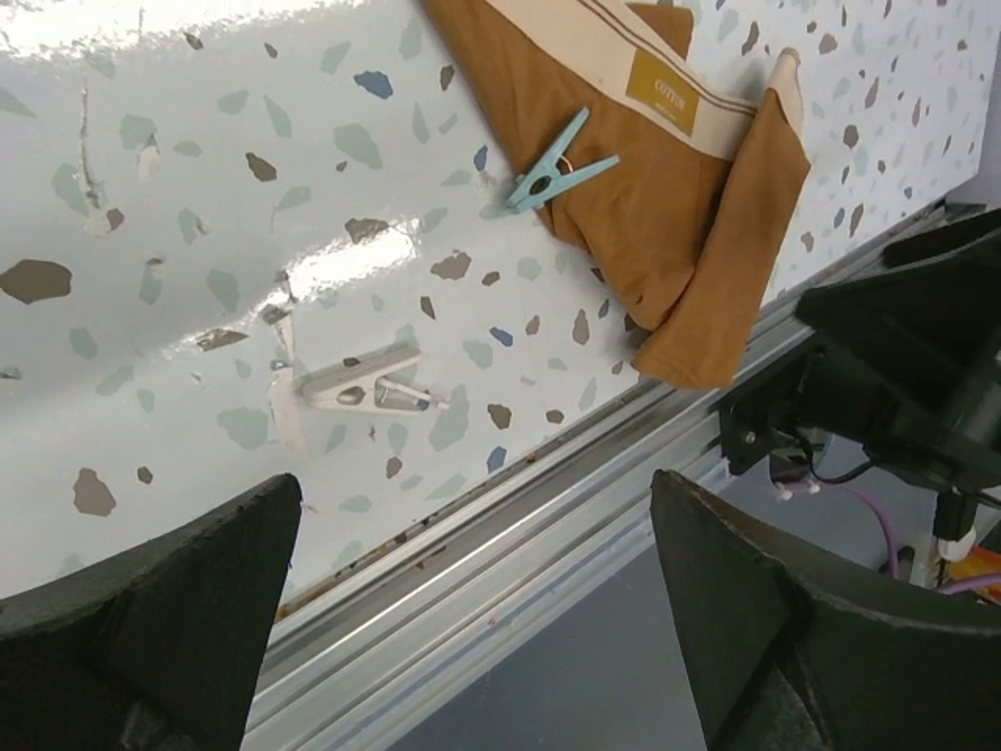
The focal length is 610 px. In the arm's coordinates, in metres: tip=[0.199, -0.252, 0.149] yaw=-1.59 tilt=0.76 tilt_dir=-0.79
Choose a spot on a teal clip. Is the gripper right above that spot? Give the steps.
Teal clip: at (543, 183)
Going straight down, the gripper lands at: (308, 350)
Gap right in the picture ≈ 0.110 m
Gap up in the picture ≈ 0.067 m
Picture right, in the arm's axes = (cos(yaw), sin(yaw)) = (cos(-1.59), sin(-1.59)) = (-0.019, -1.000)
Picture up, in the arm's axes = (-sin(yaw), cos(yaw)) = (1.000, -0.019)
Move = gap right × picture right + gap up × picture up = 0.110 × (-0.019, -1.000) + 0.067 × (1.000, -0.019) = (0.065, -0.111) m
New position = tip + move = (0.199, -0.252) + (0.065, -0.111) = (0.264, -0.363) m
Distance to move = √(0.065² + (-0.111)²) = 0.129 m
Lined up (within 0.02 m)? 0.129 ≥ 0.02, so no
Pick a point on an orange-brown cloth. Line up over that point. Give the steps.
Orange-brown cloth: at (682, 226)
Going straight down, the gripper lands at: (308, 350)
Gap right in the picture ≈ 0.205 m
Gap up in the picture ≈ 0.045 m
Picture right, in the arm's axes = (cos(yaw), sin(yaw)) = (cos(-1.59), sin(-1.59)) = (-0.019, -1.000)
Picture up, in the arm's axes = (-sin(yaw), cos(yaw)) = (1.000, -0.019)
Move = gap right × picture right + gap up × picture up = 0.205 × (-0.019, -1.000) + 0.045 × (1.000, -0.019) = (0.041, -0.206) m
New position = tip + move = (0.199, -0.252) + (0.041, -0.206) = (0.240, -0.458) m
Distance to move = √(0.041² + (-0.206)²) = 0.210 m
Lined up before the move (within 0.02 m)? 0.210 ≥ 0.02, so no
